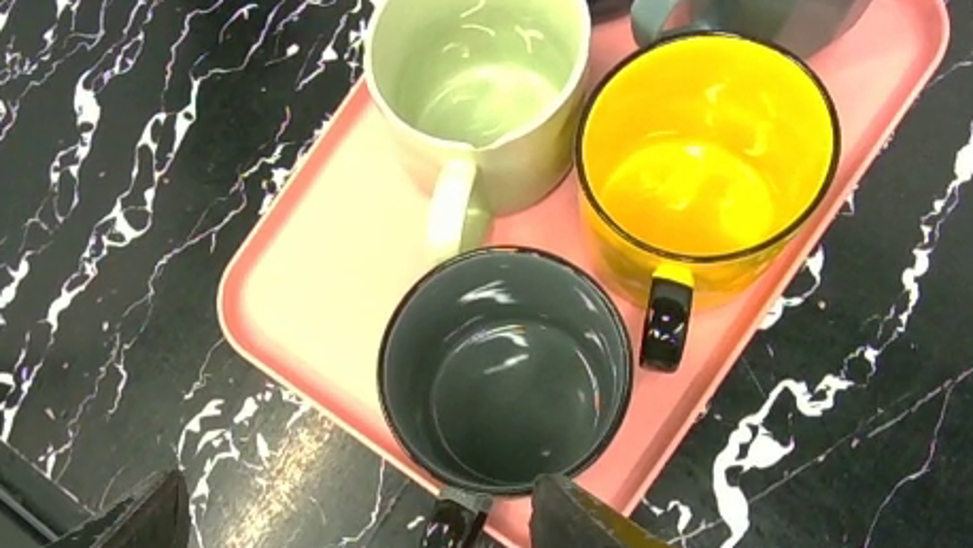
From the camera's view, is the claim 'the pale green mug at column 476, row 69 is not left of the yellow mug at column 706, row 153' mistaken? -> yes
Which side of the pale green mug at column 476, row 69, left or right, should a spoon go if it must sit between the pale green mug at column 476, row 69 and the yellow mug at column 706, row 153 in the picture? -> right
